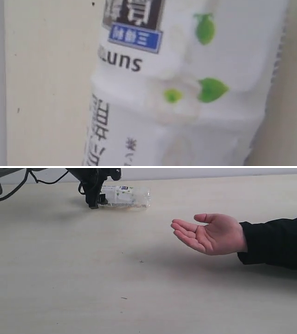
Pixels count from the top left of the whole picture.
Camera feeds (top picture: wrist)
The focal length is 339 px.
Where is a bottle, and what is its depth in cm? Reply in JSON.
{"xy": [175, 142], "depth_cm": 10.0}
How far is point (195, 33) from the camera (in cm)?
9.1
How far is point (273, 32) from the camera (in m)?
0.096
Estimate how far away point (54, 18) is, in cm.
21.0
